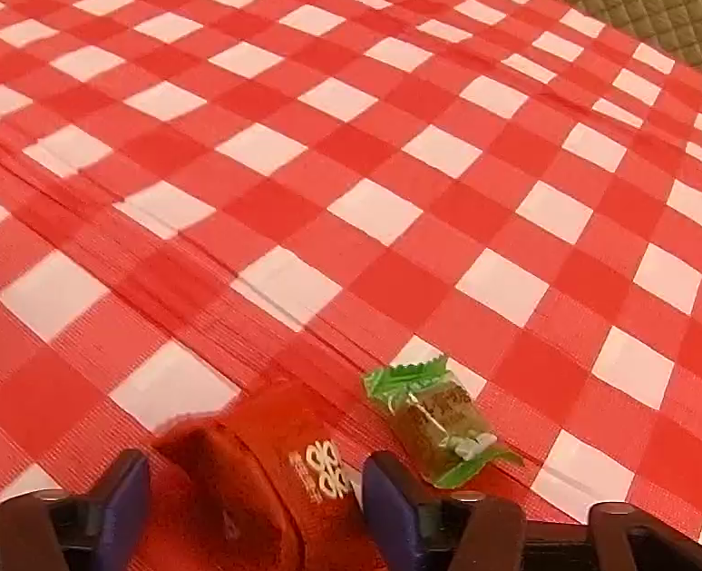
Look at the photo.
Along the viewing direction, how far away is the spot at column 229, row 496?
5.5 in
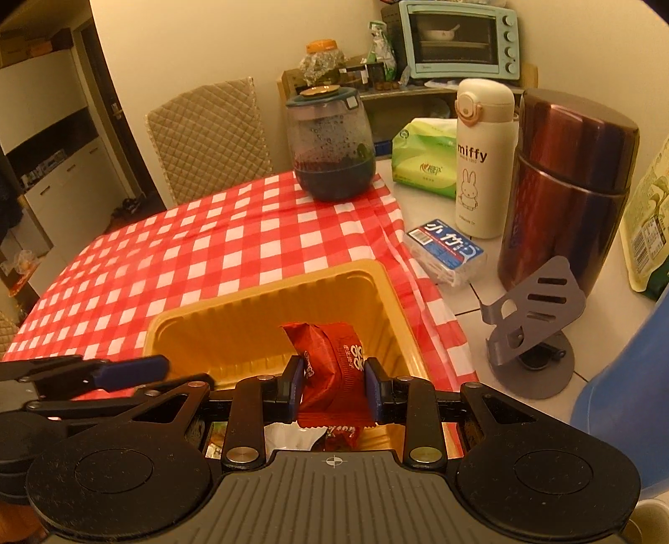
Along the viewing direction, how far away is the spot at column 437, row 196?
17.1 in
